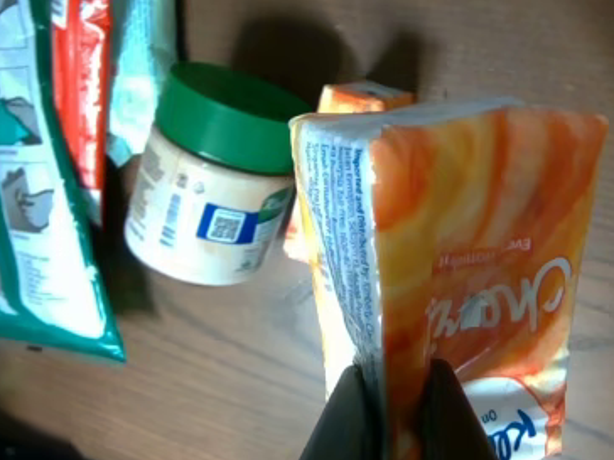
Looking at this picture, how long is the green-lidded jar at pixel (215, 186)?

About 3.8 in.

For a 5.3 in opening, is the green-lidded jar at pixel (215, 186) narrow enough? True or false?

true

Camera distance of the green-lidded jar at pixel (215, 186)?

Approximately 8.6 in.

